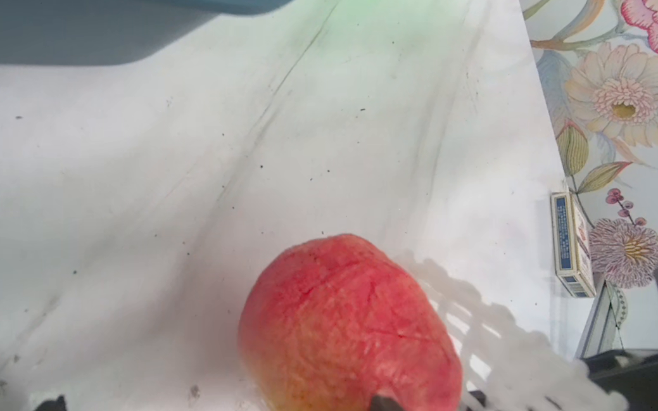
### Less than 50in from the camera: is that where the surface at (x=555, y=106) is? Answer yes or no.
yes

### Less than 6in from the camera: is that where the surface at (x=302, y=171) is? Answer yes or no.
no

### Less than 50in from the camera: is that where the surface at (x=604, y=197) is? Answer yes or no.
yes

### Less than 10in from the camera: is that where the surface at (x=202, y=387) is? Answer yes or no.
yes

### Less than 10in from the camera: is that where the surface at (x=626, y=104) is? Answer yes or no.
no

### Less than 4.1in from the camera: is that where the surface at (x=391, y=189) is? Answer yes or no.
no

